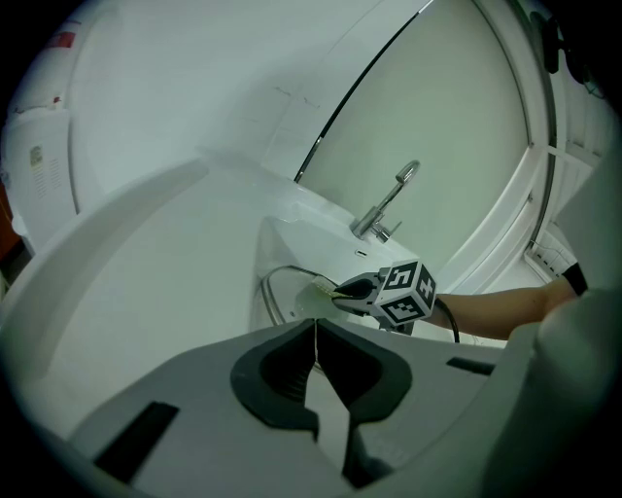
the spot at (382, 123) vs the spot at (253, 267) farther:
spot at (382, 123)
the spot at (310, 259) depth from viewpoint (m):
0.391
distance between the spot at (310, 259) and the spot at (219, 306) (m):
0.285
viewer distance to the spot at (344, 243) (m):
0.408
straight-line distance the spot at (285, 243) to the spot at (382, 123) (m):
0.572
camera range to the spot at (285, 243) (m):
0.340
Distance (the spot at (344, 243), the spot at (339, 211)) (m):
0.116
